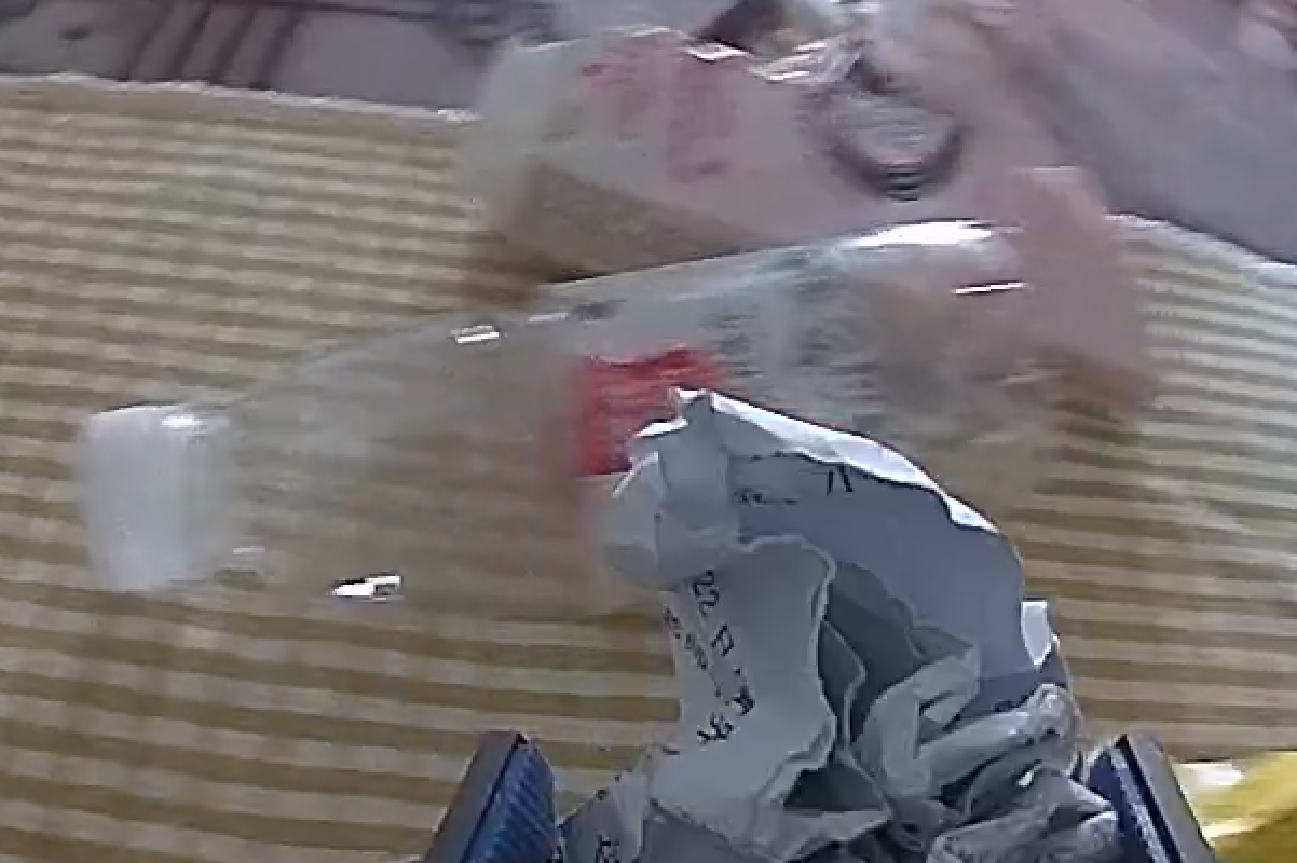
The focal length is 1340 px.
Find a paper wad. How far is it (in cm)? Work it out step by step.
Position in the image: (842, 827)
Opposite edges: (644, 759), (1121, 836)
Span in the image = √((1121 − 644)² + (836 − 759)²) = 483 px
True span ≈ 3.8 cm
Depth = focal length × true span / span in the image = 1340 × 3.8 / 483 = 10.5 cm
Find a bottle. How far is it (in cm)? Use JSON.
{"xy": [562, 417], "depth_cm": 21.0}
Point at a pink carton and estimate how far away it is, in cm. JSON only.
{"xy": [648, 158], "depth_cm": 27.0}
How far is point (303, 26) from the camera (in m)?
0.374
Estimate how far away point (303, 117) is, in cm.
33.9
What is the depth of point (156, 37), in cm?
35.4
